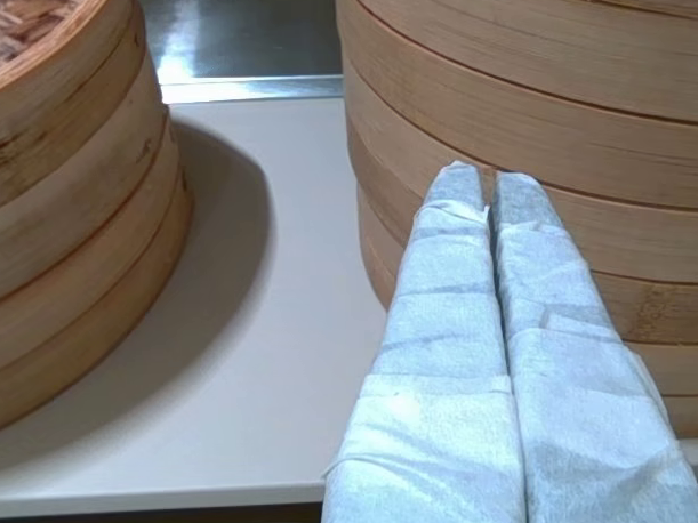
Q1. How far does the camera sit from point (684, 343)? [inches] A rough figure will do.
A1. The distance from the camera to point (684, 343) is 10 inches.

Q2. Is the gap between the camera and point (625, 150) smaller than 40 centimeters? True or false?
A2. True

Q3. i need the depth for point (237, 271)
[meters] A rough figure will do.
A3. The estimated depth of point (237, 271) from the camera is 0.39 meters.

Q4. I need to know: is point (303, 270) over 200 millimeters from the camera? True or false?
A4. True

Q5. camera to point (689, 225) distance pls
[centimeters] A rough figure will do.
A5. From where the picture was taken, point (689, 225) is about 22 centimeters away.

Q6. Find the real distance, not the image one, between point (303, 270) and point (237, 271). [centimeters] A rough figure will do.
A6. The distance from point (303, 270) to point (237, 271) is 3 centimeters.

